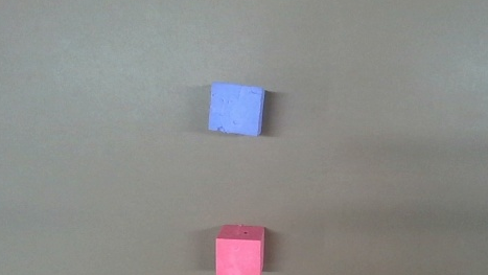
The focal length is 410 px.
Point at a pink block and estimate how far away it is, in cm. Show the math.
Location: (240, 254)
Endpoints: (215, 253), (263, 253)
Size in the image = 263 - 215 = 48 px
Actual size ≈ 6.4 cm
Distance = focal length · actual size / size in the image = 410 · 6.4 / 48 = 54.7 cm
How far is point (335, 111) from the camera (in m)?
0.554
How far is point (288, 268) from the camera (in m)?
0.605
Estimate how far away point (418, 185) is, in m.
0.580
